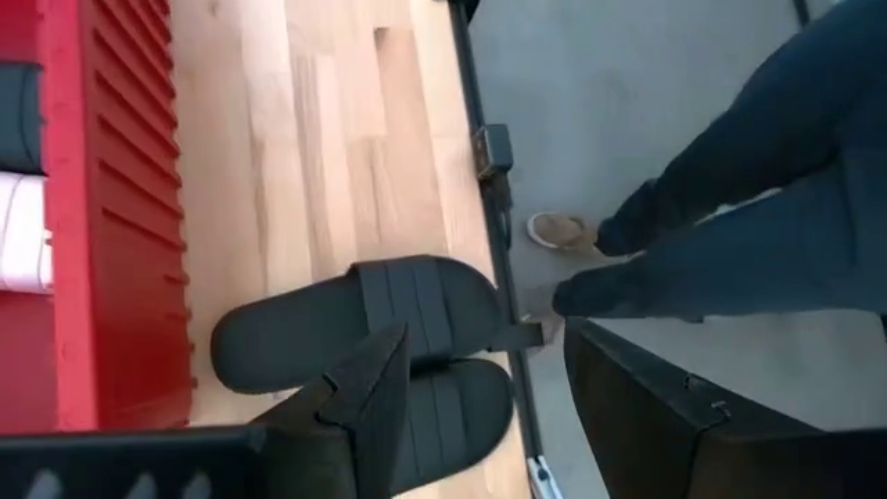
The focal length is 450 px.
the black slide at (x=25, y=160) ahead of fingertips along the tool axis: 26cm
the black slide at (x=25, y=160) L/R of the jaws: left
